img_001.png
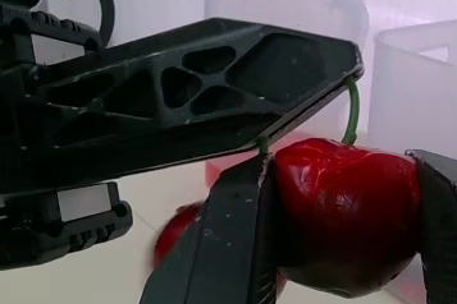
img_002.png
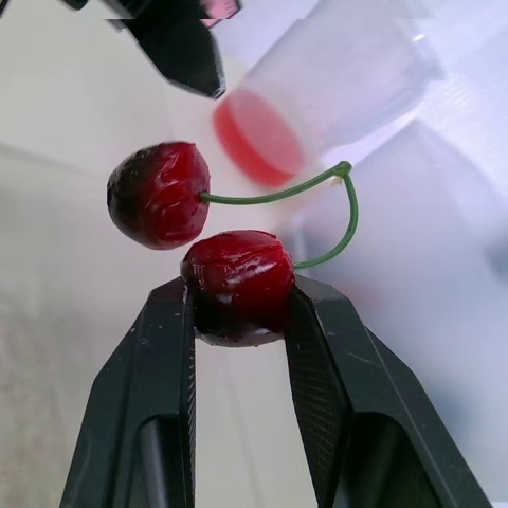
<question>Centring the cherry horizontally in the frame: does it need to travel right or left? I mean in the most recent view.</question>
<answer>right</answer>
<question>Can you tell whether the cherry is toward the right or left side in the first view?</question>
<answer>right</answer>
